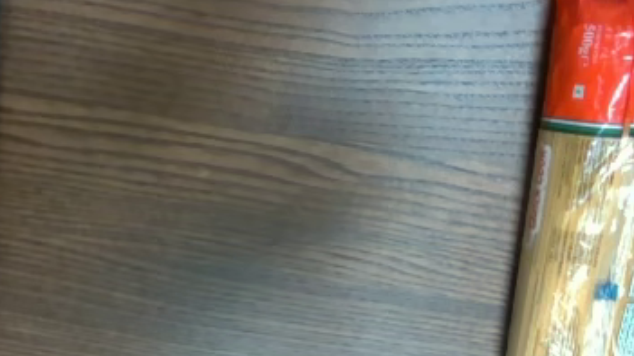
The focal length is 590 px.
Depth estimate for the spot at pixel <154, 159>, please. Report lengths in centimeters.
approx. 29.2 cm
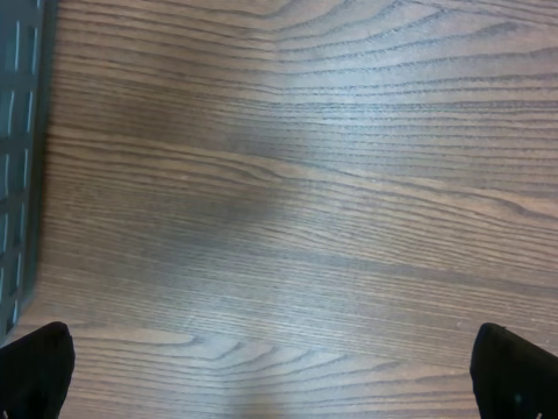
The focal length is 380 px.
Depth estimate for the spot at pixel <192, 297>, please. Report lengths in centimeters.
approx. 31.5 cm
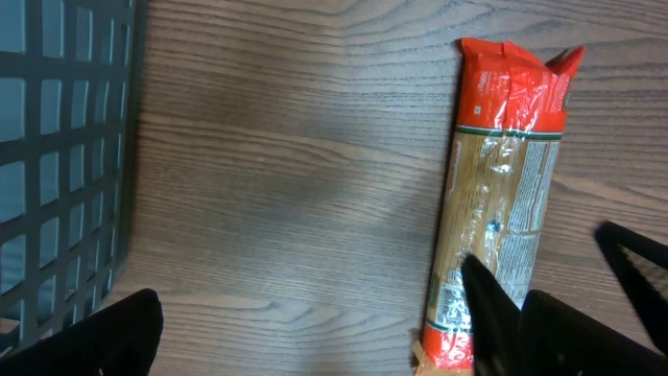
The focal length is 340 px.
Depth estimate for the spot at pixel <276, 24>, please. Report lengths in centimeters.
approx. 26.3 cm
